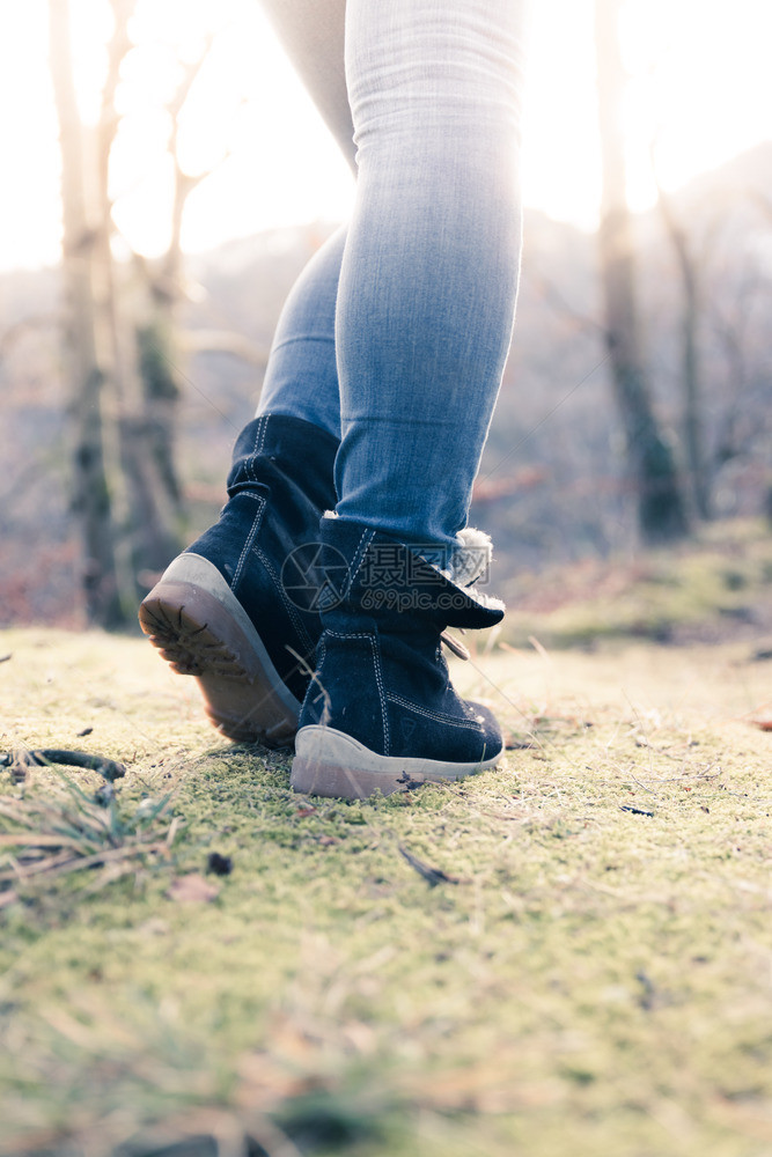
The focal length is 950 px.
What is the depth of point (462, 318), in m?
0.66
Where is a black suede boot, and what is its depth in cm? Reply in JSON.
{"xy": [252, 583], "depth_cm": 77.6}
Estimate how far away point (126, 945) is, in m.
0.48
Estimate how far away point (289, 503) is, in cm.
81.6
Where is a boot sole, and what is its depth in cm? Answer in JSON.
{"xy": [364, 766], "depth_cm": 68.5}
